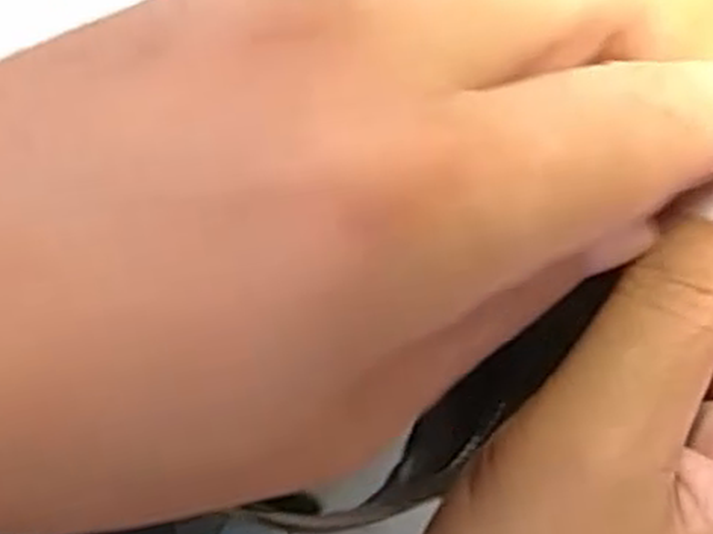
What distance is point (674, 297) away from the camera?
0.532 feet

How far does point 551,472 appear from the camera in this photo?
0.151 metres

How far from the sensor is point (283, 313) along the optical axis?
11.6 cm

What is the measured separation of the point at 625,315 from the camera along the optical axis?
0.537 ft

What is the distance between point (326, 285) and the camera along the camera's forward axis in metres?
0.114

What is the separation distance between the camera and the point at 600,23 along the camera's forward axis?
0.143 m

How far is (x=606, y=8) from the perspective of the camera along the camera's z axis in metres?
0.142

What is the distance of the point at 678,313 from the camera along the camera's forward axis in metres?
0.161

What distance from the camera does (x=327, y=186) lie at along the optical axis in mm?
113
